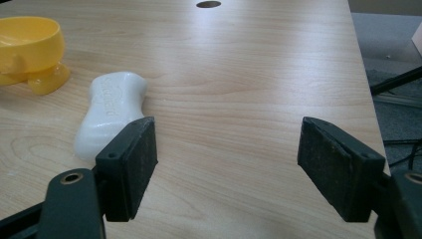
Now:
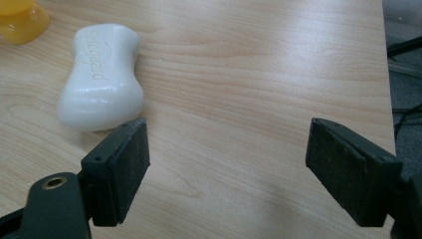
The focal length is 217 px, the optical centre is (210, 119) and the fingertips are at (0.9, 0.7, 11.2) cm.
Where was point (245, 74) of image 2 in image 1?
[241, 106]
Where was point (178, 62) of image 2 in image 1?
[180, 100]
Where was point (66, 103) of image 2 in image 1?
[82, 137]
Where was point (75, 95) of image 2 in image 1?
[90, 129]
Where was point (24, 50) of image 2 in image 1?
[47, 99]
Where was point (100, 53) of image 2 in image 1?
[112, 94]
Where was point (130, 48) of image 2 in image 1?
[139, 90]
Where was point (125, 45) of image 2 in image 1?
[134, 87]
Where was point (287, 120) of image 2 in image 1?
[281, 144]
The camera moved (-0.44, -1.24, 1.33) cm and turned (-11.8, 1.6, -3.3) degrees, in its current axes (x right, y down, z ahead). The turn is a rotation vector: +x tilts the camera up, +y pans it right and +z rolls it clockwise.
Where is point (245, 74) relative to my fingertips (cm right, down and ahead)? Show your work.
Same point in image 1: (241, 106)
Lens distortion: small
Without the rotation = (241, 106) rotated by (11.8, -1.6, 3.3) degrees = (238, 62)
Shift in y = 62 - 74 = -12 px
Pixels from centre = 62 - 119 = -57 px
Depth = (focal length · move down - pixels from centre · move ahead) / shift = (217 · (-1.24) - (-57) · 1.33) / (-12) = (-269.08 - (-75.81)) / (-12) = -193.27 / (-12) = 16.1 cm
Right of the camera = (x - centre x) · depth / focal length = (245 - 210) · 16.1 / 217 = 2.6 cm
Down from the camera = (y - centre y) · depth / focal length = (74 - 119) · 16.1 / 217 = -3.3 cm
Offset = (right, down, depth) - fingertips = (2.6, -3.3, 16.1) - (0.9, 0.7, 11.2) = (1.7, -4.0, 4.9) cm
Is that point where the fingertips would close? no
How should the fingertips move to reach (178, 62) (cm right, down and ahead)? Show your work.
Same point in image 1: (180, 100)
Lens distortion: small, but the parallax is too slight for a reliable depth
Estimated depth ≈ 18.0 cm
Right of the camera = (x - centre x) · depth / focal length = (178 - 210) · 18.0 / 217 = -2.7 cm
Down from the camera = (y - centre y) · depth / focal length = (62 - 119) · 18.0 / 217 = -4.7 cm
Offset = (right, down, depth) - fingertips = (-2.7, -4.7, 18.0) - (0.9, 0.7, 11.2) = (-3.6, -5.4, 6.8) cm
Is that point where the fingertips would close? no
